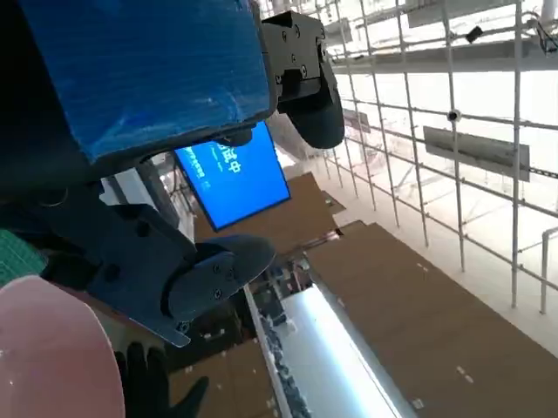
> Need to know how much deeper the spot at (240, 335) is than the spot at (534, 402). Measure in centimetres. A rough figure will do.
About 98cm
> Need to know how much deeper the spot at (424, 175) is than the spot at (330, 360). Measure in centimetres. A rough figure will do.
About 126cm
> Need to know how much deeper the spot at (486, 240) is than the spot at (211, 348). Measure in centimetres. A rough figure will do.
About 46cm
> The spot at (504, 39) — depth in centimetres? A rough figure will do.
About 238cm
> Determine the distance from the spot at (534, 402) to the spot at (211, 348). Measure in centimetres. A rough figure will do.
About 215cm
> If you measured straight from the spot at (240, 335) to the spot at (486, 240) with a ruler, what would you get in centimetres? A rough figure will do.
About 246cm
